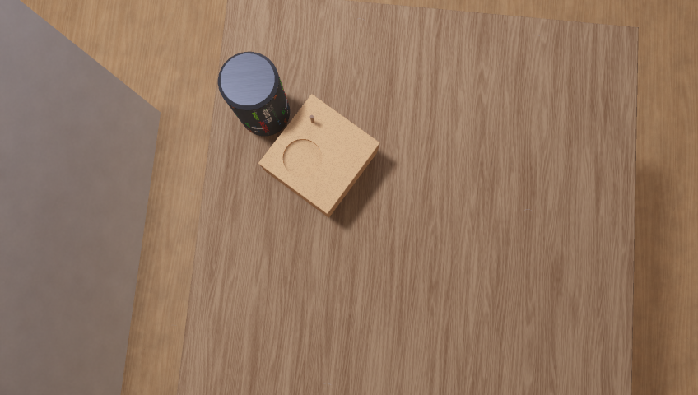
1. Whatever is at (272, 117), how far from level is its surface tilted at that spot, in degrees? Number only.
90
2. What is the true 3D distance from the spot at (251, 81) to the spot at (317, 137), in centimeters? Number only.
10
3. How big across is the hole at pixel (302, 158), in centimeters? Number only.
5
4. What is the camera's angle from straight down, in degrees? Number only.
7
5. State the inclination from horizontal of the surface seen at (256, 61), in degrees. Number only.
0
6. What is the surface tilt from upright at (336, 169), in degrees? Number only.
90
